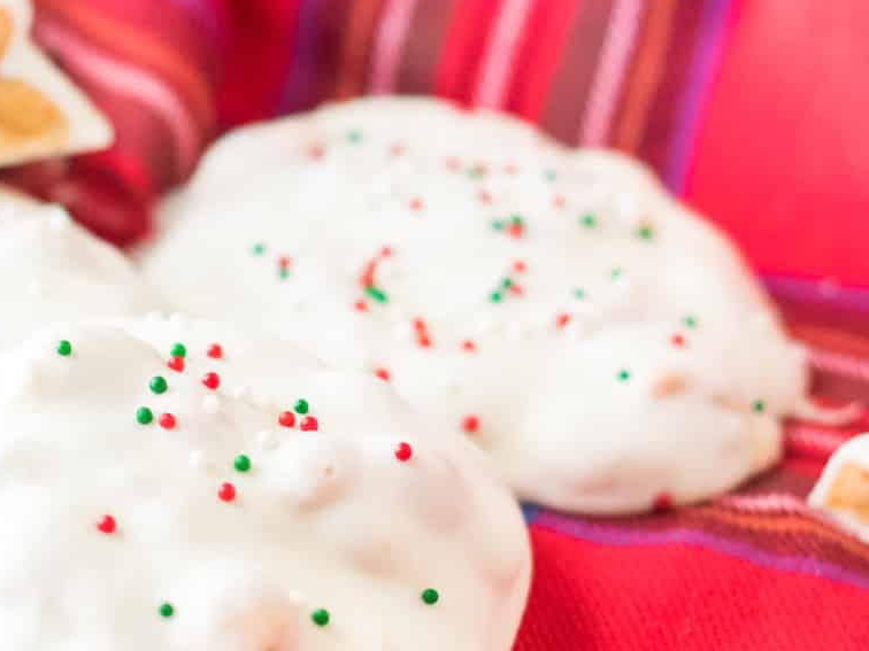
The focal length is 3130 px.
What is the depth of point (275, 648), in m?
0.26
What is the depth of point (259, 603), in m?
0.26
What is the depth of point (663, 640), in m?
0.28
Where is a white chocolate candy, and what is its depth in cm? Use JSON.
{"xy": [495, 291], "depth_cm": 30.8}
